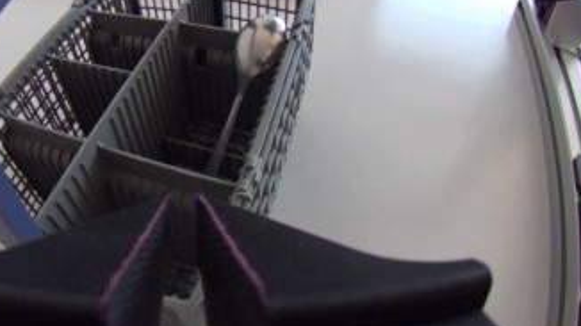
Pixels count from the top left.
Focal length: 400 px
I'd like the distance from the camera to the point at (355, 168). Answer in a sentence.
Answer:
The depth is 31.5 cm.
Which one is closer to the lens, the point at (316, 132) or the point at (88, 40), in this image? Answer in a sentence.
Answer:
The point at (88, 40) is closer to the camera.
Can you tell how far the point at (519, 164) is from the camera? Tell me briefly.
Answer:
Roughly 32.9 cm.
